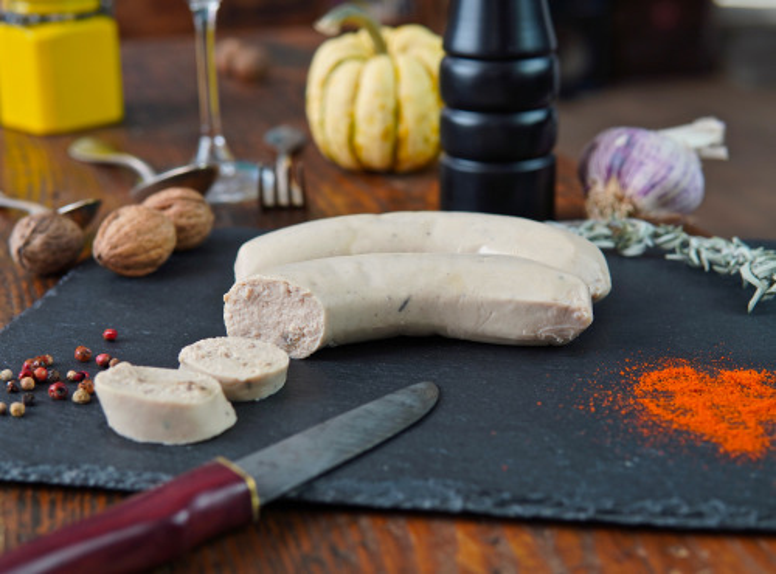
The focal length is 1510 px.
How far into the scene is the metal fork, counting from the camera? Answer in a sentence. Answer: It's roughly 77.7 centimeters from the lens.
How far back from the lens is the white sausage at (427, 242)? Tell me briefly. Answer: Somewhere near 64.5 centimeters.
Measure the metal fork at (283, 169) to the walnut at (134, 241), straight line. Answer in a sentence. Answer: I'd say 13.2 centimeters.
